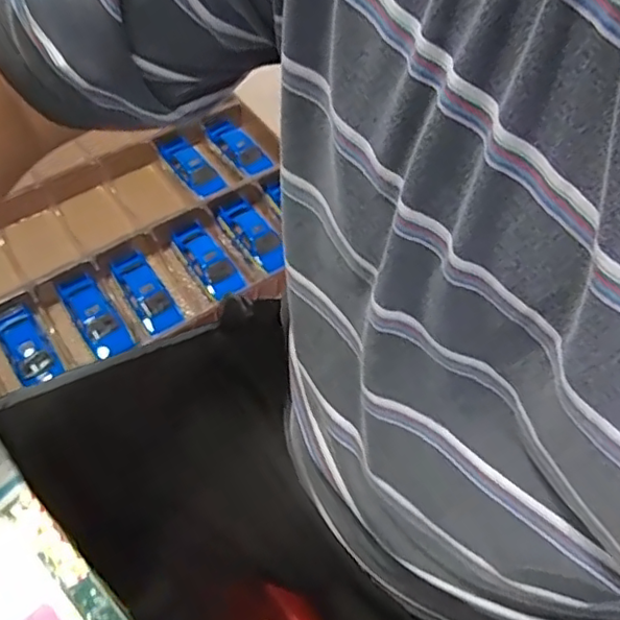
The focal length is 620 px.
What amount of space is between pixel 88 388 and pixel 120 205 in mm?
393

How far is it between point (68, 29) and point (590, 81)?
218mm

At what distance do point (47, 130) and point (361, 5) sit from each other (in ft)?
0.631

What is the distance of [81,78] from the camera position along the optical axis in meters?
0.284

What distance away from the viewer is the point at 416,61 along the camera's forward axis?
0.220 meters

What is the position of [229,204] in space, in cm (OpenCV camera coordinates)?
(-10.9, -14.2, 82.3)

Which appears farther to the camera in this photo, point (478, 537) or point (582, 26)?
point (478, 537)

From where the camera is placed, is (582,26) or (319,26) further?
(319,26)

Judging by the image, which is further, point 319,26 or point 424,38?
point 319,26

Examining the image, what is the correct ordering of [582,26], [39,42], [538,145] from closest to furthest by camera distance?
1. [582,26]
2. [538,145]
3. [39,42]

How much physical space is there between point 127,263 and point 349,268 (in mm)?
515

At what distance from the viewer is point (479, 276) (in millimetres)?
249

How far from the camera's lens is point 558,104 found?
19.9cm

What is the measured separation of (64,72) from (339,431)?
0.780 ft

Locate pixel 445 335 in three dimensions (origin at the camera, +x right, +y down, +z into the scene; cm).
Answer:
(6.0, 1.1, 28.6)

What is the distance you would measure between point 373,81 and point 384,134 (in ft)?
0.067

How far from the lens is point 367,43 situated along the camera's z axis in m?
0.232

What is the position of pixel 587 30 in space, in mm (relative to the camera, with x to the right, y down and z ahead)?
(82, -83, 187)

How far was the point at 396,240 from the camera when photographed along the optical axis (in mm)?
260

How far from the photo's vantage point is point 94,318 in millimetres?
714

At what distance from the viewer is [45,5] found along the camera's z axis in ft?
0.886

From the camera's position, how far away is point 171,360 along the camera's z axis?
1.688 feet

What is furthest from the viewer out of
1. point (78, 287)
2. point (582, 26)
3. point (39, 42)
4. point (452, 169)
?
point (78, 287)
